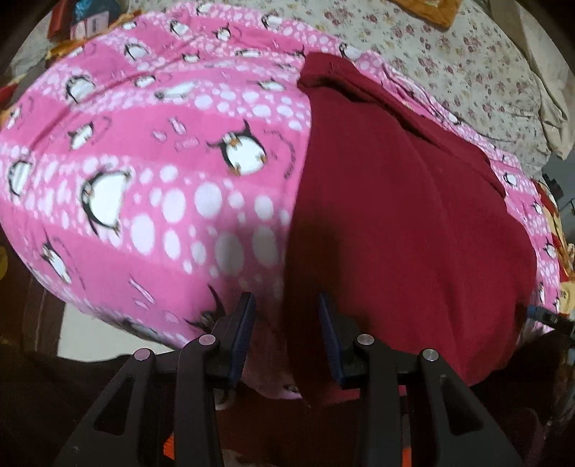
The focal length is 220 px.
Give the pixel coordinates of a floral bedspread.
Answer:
(467, 64)

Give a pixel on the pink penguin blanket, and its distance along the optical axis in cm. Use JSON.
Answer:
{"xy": [161, 161], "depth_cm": 13.8}

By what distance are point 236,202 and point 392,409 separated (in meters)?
0.14

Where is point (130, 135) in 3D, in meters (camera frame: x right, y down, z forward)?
(-0.138, -0.092, 0.141)

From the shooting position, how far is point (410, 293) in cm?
13.4

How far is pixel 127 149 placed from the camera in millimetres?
134

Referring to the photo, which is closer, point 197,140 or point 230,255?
point 230,255

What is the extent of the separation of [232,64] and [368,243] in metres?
0.32

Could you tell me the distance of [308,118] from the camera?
7.68 inches

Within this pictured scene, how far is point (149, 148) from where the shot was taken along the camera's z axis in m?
0.14

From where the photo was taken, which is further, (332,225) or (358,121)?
(358,121)

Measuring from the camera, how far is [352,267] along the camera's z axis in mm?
135

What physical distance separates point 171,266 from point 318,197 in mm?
107

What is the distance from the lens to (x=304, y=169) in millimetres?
160

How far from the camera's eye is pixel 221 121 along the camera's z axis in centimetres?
16.9

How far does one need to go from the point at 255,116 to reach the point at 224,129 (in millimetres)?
35

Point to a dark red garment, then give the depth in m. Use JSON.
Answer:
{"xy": [406, 215], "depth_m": 0.154}

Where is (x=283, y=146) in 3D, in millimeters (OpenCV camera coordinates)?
(-4, -76, 168)

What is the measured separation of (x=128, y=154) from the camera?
132 millimetres

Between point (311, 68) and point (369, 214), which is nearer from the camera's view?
point (369, 214)
